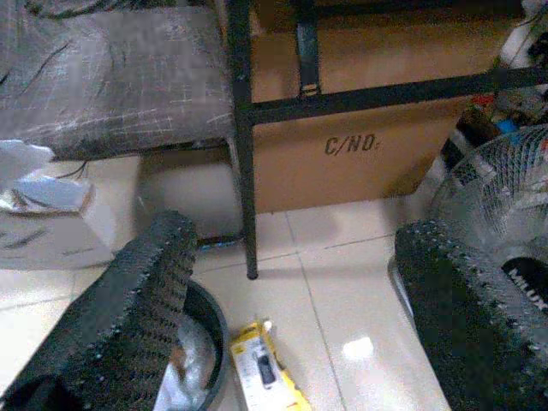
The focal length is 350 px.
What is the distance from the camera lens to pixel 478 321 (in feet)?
0.214

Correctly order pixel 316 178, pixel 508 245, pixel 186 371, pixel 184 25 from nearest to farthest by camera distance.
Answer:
pixel 508 245 → pixel 186 371 → pixel 184 25 → pixel 316 178

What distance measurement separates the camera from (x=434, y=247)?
0.082 meters

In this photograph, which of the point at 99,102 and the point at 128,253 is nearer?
the point at 128,253

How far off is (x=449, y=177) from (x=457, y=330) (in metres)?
0.669

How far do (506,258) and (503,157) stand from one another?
0.166 metres

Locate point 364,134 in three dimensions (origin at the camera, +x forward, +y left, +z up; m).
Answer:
(0.776, -0.206, 0.146)

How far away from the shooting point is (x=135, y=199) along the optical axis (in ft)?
3.237

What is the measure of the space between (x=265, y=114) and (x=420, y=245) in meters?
0.435

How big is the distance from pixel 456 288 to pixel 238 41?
1.331 ft

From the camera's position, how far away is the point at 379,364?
2.472ft

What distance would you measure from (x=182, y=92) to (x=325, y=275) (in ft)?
1.799

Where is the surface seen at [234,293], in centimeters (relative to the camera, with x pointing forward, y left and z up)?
(84.0, 9.4, -23.0)

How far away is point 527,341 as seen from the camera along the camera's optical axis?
5.6cm

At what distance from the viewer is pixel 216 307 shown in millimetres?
552

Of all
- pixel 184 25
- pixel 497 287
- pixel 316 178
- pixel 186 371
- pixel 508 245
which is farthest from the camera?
pixel 316 178

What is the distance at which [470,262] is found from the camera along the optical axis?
72 mm

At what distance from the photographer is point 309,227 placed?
95.1 centimetres

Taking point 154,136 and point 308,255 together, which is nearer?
point 154,136

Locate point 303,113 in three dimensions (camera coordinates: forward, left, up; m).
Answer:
(0.515, -0.046, 0.128)

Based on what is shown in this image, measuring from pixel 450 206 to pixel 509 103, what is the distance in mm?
581

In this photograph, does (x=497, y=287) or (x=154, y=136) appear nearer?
(x=497, y=287)

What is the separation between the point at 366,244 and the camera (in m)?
0.925
